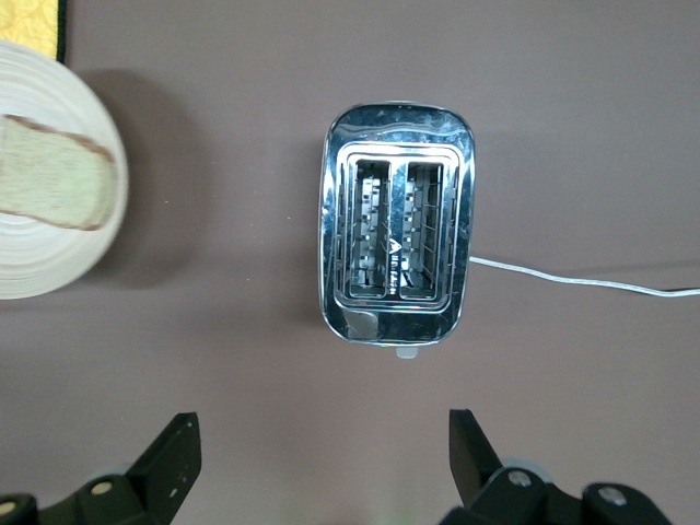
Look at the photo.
Q: depth from camera for pixel (82, 489)
(A) 4.1 inches
(B) 2.1 inches
A: A
Q: Is pixel (573, 168) farther from the camera than pixel (213, 506), or is it the other way around?
(A) pixel (573, 168)
(B) pixel (213, 506)
A: B
Q: From the camera, how far is pixel (522, 373)?
(A) 25.1 inches
(B) 15.3 inches
A: A
Q: Tell me the distance between the camera and pixel (490, 389).
(A) 25.3 inches
(B) 81.9 inches
(C) 45.6 inches
A: A
